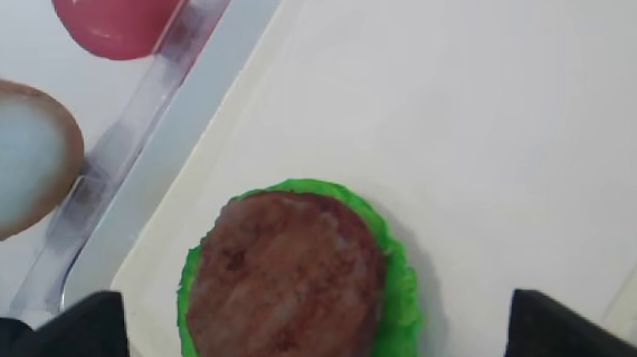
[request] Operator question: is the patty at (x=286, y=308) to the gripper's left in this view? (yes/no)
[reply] Yes.
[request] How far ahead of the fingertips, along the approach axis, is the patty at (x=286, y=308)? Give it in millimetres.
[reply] Estimated 75 mm.
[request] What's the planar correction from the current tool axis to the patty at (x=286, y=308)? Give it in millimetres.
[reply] You'd move 11 mm left and 42 mm down.
